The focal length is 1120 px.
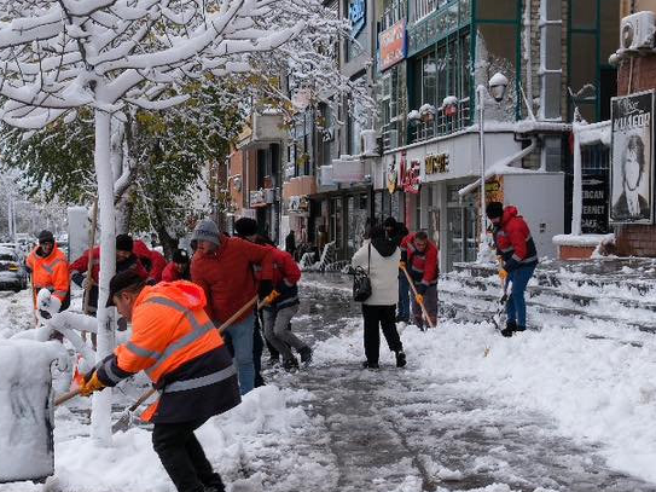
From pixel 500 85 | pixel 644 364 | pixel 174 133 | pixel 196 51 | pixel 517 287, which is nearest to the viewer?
pixel 196 51

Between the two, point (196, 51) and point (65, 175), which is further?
point (65, 175)

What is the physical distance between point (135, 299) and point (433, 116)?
25.7 meters

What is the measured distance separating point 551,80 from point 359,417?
1941 centimetres

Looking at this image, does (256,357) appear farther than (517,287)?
No

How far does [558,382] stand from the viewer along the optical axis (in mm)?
9963

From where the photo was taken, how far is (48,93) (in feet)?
26.6

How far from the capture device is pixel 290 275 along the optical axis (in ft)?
34.4

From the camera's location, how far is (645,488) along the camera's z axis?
6.63 metres

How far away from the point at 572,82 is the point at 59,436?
2146 centimetres

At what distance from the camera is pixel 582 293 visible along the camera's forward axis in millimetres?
13144

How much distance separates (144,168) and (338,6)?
16995 millimetres

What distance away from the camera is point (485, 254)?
20.9m

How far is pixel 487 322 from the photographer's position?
576 inches

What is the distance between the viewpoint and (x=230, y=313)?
9359 mm

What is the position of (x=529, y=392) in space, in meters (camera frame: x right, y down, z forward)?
(1.80, 1.31, 10.01)

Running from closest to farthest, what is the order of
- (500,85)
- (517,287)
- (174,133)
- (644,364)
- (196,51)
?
(196,51) < (644,364) < (517,287) < (174,133) < (500,85)

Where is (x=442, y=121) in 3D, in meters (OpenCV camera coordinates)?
(3.07, -3.33, 30.48)

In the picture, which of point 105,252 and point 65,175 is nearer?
point 105,252

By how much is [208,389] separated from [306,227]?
43.8 meters

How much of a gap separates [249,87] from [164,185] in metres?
5.90

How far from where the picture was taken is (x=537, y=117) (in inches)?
1074

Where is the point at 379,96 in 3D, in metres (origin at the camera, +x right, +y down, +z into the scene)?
(1.68, -4.90, 37.20)
